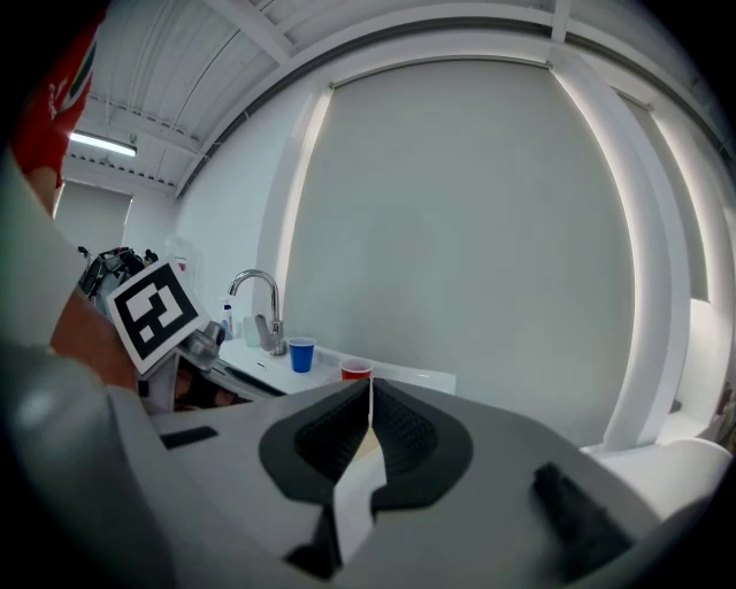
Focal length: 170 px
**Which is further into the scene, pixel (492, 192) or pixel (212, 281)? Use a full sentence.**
Of pixel (492, 192) and pixel (212, 281), the one farther from the camera is pixel (212, 281).

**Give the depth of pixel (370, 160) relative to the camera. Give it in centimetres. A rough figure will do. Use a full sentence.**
Pixel (370, 160) has a depth from the camera of 69 centimetres.

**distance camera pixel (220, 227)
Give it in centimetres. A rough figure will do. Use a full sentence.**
Pixel (220, 227) has a depth from the camera of 91 centimetres.

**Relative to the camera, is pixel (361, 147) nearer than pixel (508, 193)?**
No.

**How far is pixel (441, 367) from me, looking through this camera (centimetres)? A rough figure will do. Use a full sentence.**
Pixel (441, 367) is at a depth of 56 centimetres.

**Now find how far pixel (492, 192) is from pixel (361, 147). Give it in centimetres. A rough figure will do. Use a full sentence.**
Measured in 3D, the distance from pixel (361, 147) to pixel (492, 192) is 64 centimetres.

